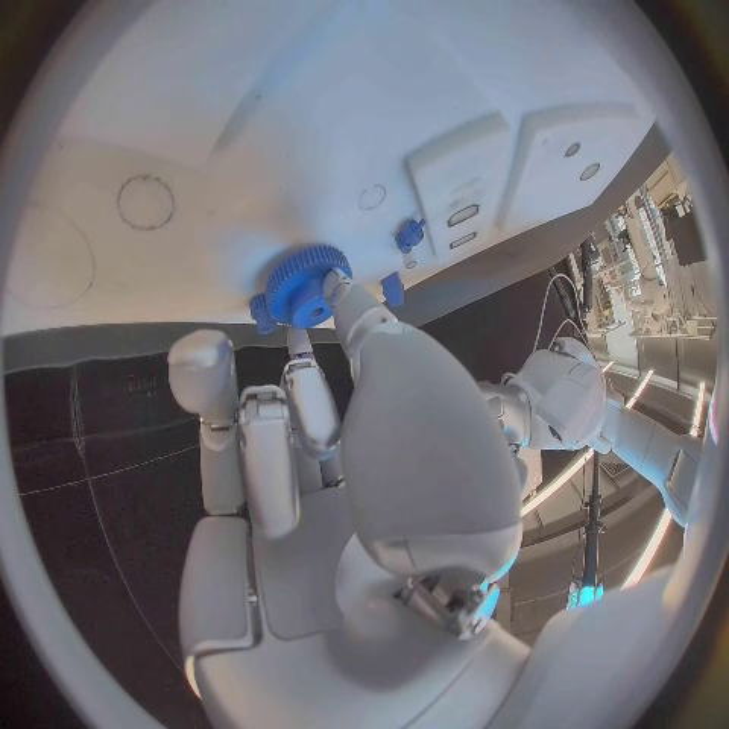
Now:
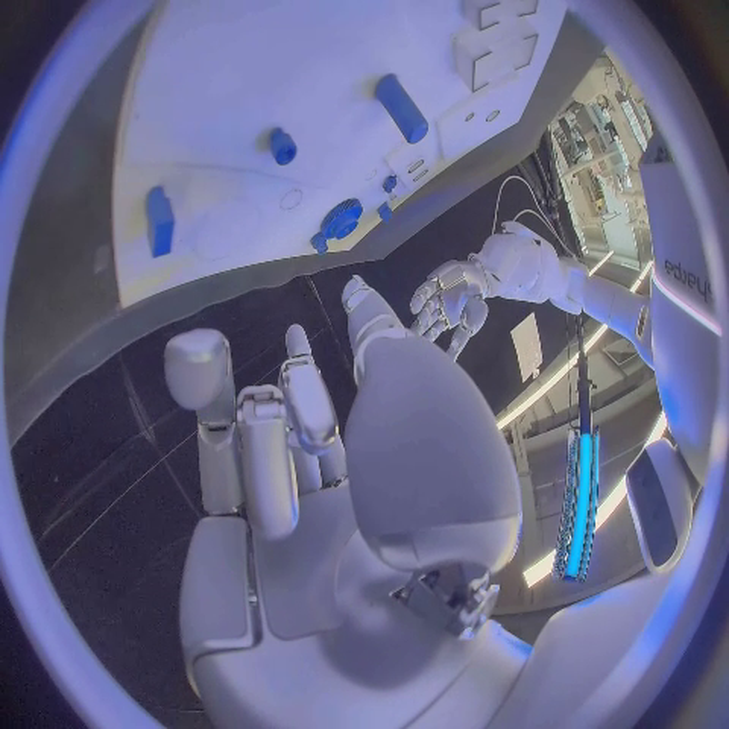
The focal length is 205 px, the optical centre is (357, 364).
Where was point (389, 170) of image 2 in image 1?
[414, 203]
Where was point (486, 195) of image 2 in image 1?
[512, 296]
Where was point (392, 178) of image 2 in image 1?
[416, 225]
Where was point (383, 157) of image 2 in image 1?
[405, 158]
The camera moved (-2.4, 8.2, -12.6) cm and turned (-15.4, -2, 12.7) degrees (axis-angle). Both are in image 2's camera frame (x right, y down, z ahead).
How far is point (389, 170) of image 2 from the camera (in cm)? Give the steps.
Same point in image 1: (414, 203)
Lens distortion: too large to triangulate
Depth by eye: about 20.8 cm
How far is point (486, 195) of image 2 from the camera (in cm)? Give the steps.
Same point in image 1: (512, 296)
Lens distortion: too large to triangulate
Depth by eye: about 57.2 cm
